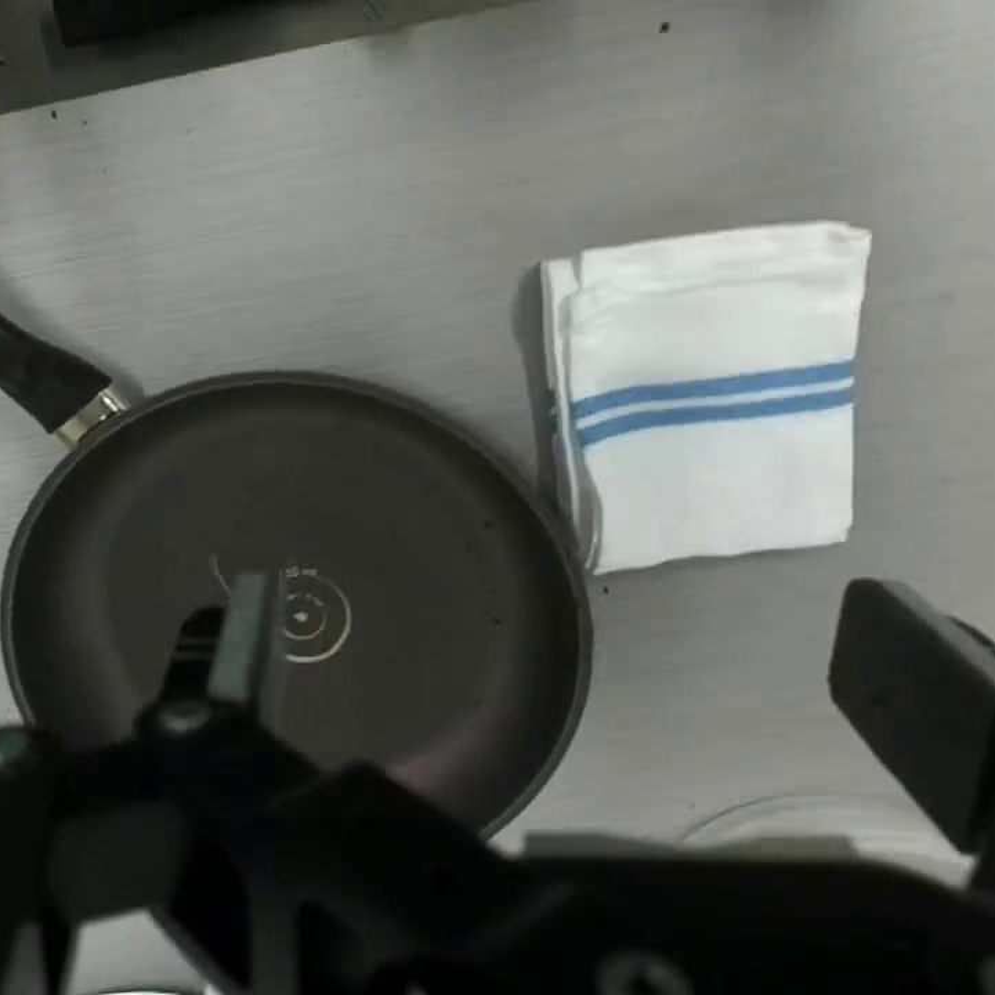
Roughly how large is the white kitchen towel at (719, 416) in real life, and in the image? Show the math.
True size ≈ 16.7 cm
Endpoints: (701, 234), (733, 553)
Apparent size = sqrt((733 - 701)^2 + (553 - 234)^2) = 321 px
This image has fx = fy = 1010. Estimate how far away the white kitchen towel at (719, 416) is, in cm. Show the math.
Distance = focal length * true size / apparent size = 1010 * 16.7 / 321 = 52.5 cm
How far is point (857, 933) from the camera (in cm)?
8.7
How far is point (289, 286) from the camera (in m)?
0.517
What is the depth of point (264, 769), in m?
0.104
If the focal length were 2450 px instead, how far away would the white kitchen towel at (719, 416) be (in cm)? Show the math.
Distance = focal length * true size / apparent size = 2450 * 16.7 / 321 = 127.5 cm
